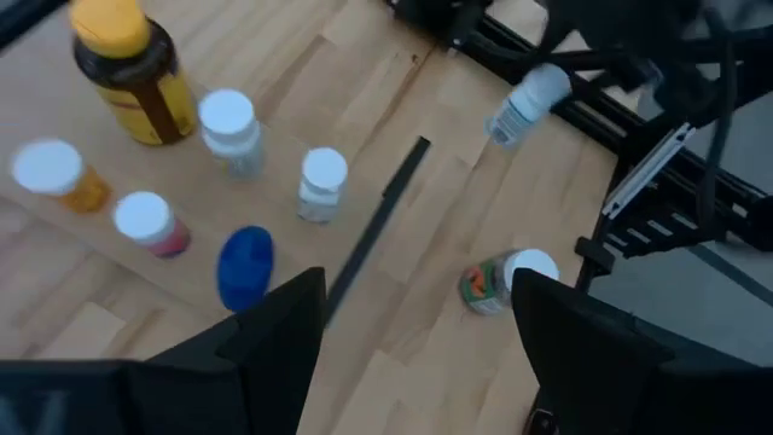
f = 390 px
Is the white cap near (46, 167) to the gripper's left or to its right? left
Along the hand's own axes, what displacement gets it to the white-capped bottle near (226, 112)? 14.6 centimetres to the left / 2.9 centimetres up / 23.8 centimetres forward
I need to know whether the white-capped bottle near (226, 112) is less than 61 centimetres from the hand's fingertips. yes
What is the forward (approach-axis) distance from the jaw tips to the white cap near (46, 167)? approximately 20.1 centimetres
